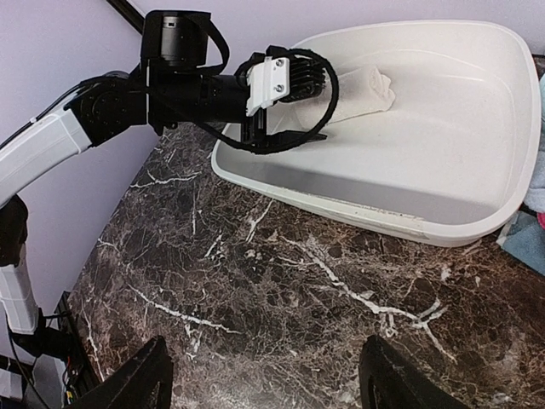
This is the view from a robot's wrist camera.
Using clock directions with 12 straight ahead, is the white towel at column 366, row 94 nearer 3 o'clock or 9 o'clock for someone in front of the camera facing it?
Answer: 9 o'clock.
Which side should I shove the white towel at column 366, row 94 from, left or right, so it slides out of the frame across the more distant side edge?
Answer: Right.
